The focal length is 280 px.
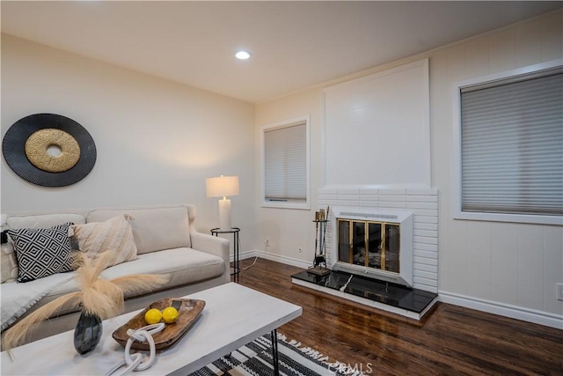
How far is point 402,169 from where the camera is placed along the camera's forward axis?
301 centimetres

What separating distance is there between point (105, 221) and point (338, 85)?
295 centimetres

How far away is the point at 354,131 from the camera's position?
11.1 feet

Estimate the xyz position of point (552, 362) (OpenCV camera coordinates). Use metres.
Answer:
(1.71, 1.10, 1.78)

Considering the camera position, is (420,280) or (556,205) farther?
(420,280)

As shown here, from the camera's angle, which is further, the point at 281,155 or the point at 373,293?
the point at 281,155

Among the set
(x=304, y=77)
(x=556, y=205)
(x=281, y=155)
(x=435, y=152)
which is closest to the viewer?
(x=556, y=205)

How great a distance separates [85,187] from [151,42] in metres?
1.56

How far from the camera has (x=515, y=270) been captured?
2.37m

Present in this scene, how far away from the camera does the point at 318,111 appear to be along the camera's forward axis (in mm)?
3713

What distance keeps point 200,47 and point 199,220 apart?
213cm

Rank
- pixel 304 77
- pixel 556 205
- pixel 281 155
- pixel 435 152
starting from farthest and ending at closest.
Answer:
pixel 281 155
pixel 304 77
pixel 435 152
pixel 556 205

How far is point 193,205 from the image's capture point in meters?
3.56

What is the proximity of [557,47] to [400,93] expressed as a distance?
1199mm

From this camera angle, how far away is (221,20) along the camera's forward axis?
2264mm

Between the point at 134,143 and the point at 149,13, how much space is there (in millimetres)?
1496

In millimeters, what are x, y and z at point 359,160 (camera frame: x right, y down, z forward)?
(921, -323, 3342)

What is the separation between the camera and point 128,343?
1120mm

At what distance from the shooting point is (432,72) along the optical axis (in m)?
2.81

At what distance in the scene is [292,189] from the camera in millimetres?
4086

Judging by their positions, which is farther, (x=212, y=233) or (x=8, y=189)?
(x=212, y=233)

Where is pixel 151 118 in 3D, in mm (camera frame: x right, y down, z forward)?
(-1542, -826, 3357)

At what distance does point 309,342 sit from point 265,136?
3105 mm
